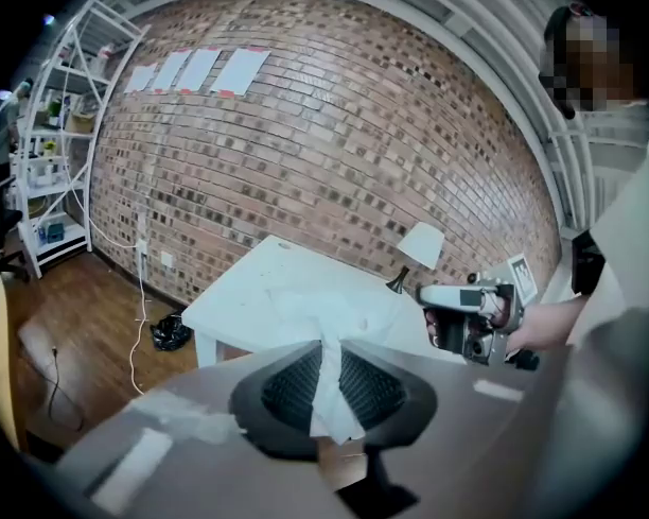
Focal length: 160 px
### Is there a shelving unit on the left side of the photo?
Yes, there is.

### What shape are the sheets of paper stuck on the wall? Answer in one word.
Rectangular

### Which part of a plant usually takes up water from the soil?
The roots.

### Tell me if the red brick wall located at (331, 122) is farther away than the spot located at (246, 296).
Yes.

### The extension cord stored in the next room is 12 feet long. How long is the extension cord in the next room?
The extension cord in the next room is 12 feet long.

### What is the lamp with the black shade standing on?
The shade is white; it's on a white table.

